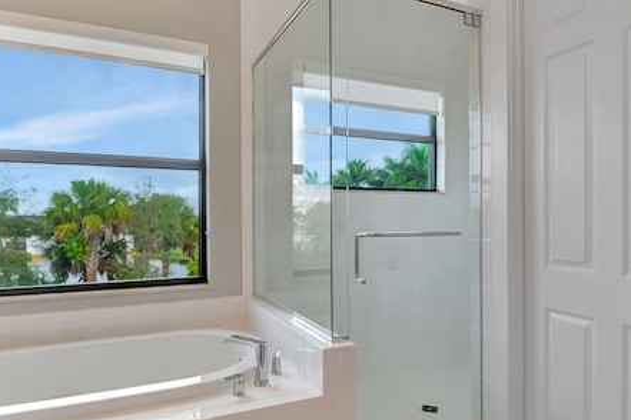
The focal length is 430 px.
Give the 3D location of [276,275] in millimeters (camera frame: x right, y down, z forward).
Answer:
(-227, 382, 2532)

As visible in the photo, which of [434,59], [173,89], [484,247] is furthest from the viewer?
[173,89]

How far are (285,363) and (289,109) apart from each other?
1306mm

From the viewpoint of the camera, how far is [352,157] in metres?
2.36

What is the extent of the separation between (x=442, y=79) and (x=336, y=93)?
0.64 meters

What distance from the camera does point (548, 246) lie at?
5.72 feet

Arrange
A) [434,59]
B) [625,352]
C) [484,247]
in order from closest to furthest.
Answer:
[625,352] < [484,247] < [434,59]

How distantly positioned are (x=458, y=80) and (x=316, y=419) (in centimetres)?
169

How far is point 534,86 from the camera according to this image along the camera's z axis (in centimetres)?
179

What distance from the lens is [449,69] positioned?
88.0 inches

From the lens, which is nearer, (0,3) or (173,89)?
(0,3)

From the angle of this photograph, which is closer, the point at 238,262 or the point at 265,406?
the point at 265,406

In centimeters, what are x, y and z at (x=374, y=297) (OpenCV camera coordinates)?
(34, 52, 254)

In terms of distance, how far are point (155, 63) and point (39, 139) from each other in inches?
31.4

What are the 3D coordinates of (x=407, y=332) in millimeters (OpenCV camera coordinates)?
(538, 721, 2555)

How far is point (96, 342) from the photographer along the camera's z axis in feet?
7.59

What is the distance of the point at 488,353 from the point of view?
1.93 metres

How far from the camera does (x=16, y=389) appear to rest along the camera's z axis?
2.11m

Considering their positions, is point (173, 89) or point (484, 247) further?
point (173, 89)

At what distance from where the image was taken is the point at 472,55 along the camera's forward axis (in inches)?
79.8

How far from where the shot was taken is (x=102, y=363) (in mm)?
2300

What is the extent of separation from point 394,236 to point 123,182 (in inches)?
65.5

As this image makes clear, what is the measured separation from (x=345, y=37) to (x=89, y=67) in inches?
61.7
